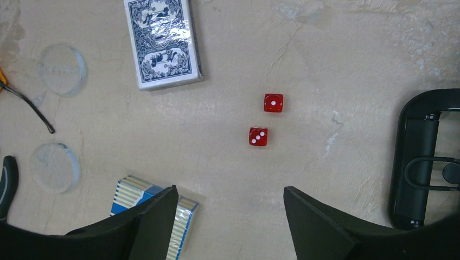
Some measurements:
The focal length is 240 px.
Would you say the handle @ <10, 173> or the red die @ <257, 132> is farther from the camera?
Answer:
The handle
